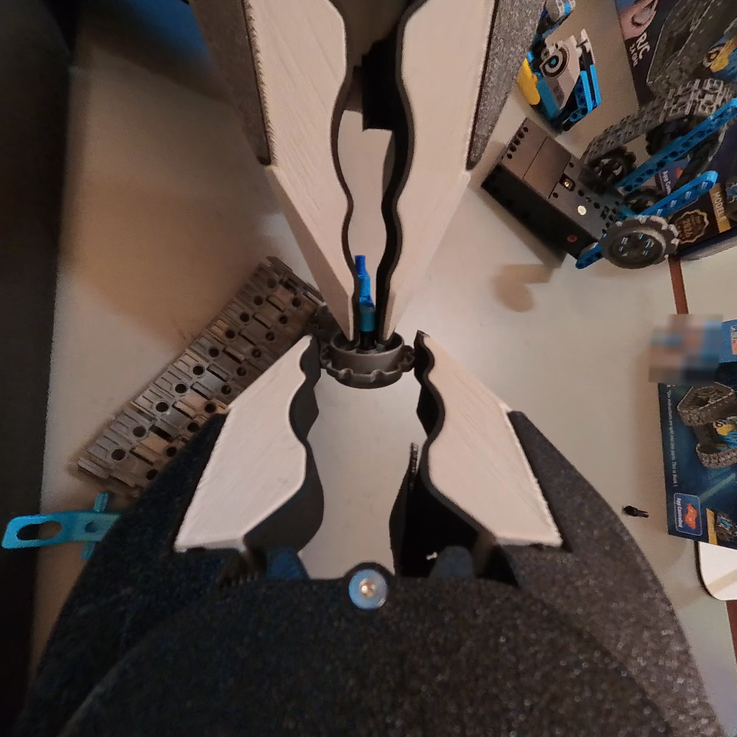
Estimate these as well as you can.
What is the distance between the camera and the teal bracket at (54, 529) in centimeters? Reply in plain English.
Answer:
The teal bracket at (54, 529) sits about 14.6 cm away.
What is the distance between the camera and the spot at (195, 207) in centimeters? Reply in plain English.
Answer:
The spot at (195, 207) sits about 19.3 cm away.
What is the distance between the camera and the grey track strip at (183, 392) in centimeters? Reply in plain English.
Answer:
The grey track strip at (183, 392) sits about 16.2 cm away.
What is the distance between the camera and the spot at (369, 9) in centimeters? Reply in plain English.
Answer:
The spot at (369, 9) sits about 10.2 cm away.
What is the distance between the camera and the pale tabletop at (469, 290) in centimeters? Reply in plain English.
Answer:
The pale tabletop at (469, 290) sits about 25.2 cm away.
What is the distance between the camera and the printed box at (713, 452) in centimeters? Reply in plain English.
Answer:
The printed box at (713, 452) sits about 27.0 cm away.
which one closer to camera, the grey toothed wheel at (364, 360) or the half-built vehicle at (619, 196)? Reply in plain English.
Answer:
I'd say the grey toothed wheel.
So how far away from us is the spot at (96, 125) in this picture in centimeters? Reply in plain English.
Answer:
The spot at (96, 125) sits about 18.2 cm away.
